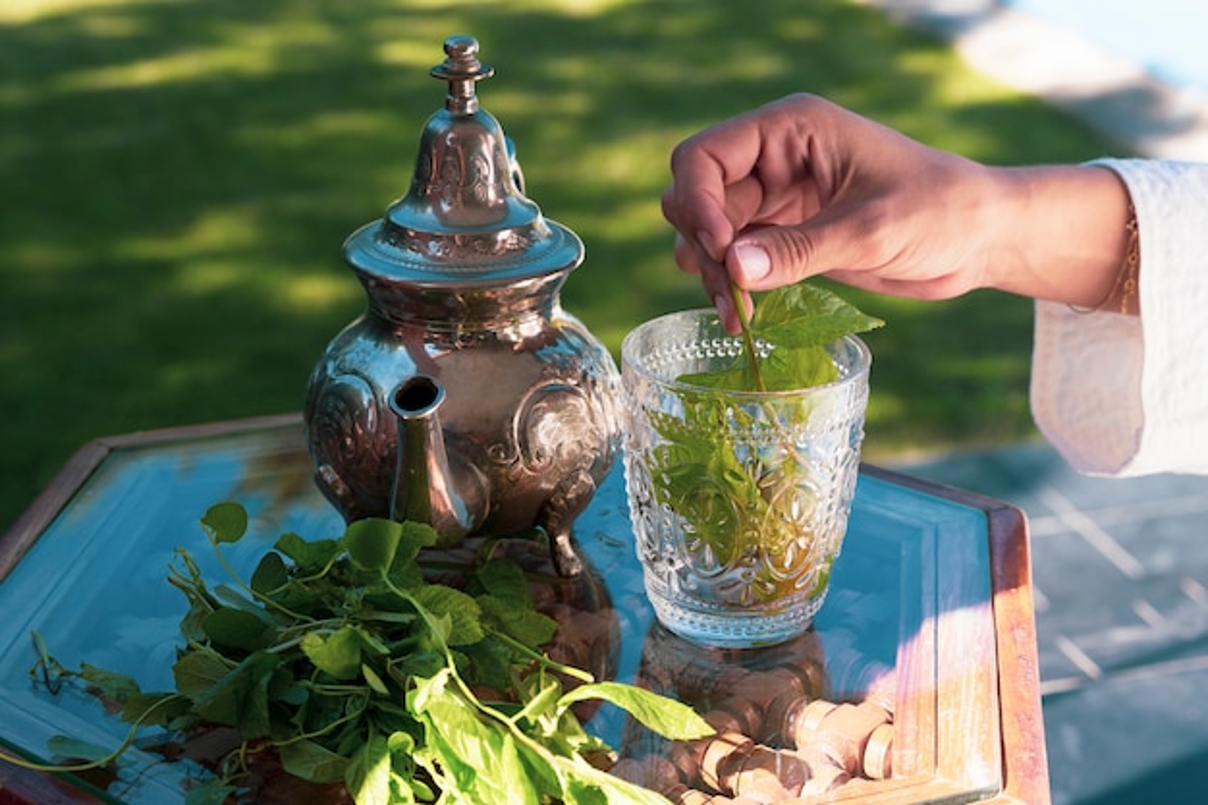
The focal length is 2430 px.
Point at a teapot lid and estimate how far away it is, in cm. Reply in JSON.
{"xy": [464, 201], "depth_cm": 83.8}
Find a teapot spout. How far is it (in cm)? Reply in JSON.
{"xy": [431, 468], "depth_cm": 81.6}
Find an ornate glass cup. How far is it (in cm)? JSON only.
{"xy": [738, 481], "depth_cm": 80.8}
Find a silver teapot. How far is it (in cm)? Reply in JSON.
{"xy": [464, 350], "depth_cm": 84.1}
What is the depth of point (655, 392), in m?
0.816
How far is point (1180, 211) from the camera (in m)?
0.941
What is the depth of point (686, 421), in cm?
80.8
